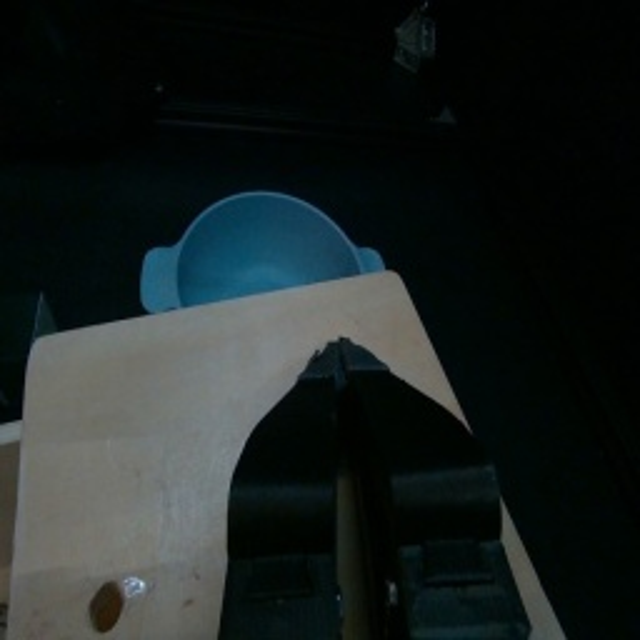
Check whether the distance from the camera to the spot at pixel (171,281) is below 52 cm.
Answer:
Yes
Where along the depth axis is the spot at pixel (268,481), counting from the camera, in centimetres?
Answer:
About 7.3 cm
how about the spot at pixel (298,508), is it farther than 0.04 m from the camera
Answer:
Yes
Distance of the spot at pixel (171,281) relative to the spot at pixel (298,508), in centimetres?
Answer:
About 17.6 cm
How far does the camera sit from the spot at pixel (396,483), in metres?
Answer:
About 0.075 m
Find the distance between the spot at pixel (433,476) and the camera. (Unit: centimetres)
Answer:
About 7.4 cm
